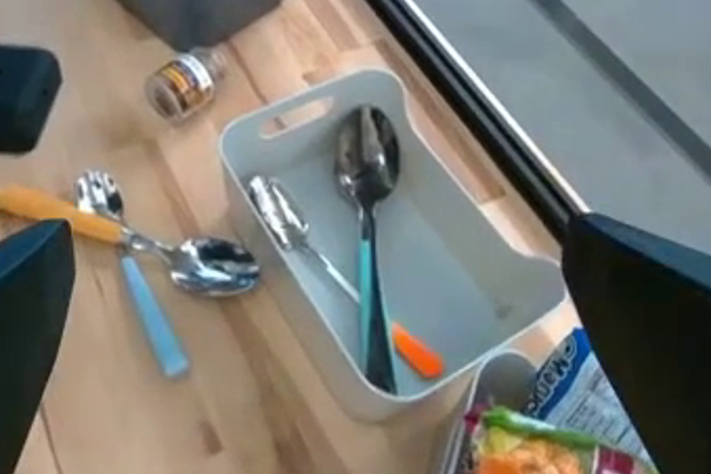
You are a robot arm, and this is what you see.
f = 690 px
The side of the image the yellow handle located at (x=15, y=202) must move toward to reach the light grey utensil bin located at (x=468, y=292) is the right.
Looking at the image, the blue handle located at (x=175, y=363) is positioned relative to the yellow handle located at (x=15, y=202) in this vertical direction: down.
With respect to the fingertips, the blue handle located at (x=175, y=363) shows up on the left side of the frame.
